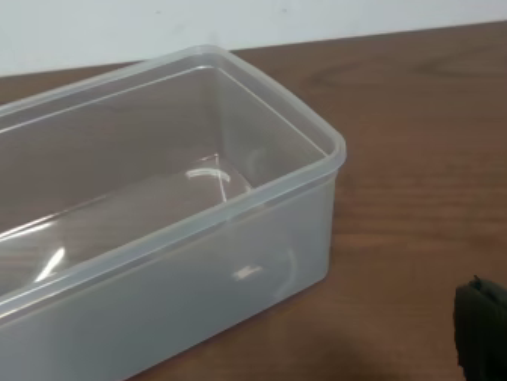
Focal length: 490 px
Input: how far forward must the claw go to be level with the container located at (x=109, y=209)
Output: 254 millimetres
Input: I need to line up with the container located at (x=109, y=209). How far sideways?
Output: left 87 millimetres
